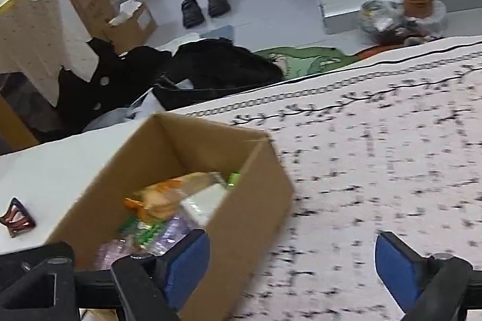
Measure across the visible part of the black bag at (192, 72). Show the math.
Physical span ~ 35.3 cm
Opposite edges: (154, 83), (259, 56)
Apparent span = sqrt((259 - 154)**2 + (83 - 56)**2) = 108 px
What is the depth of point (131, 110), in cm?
126.2
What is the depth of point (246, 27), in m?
1.70
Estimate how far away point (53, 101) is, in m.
1.16
